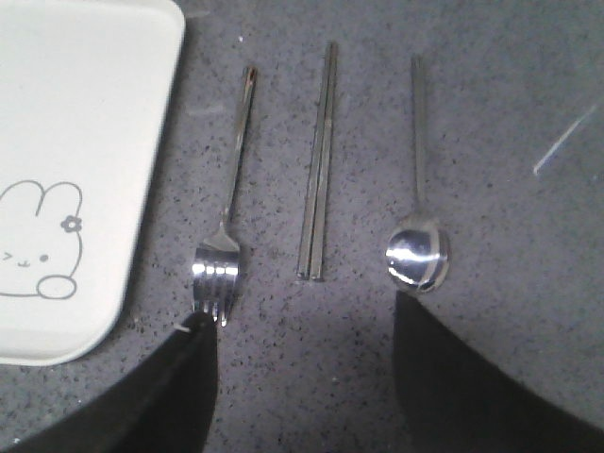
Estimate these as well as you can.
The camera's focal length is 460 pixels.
The spot at pixel (59, 79) appears at a camera distance of 31 centimeters.
Along the camera's viewing axis, the spot at pixel (276, 316) is 25 centimeters out.
Out of the spot at pixel (596, 338) and the spot at pixel (171, 438), closest to the camera is the spot at pixel (171, 438).
The straight-line distance between the spot at pixel (596, 338) and the spot at pixel (437, 276) is 9 centimeters.
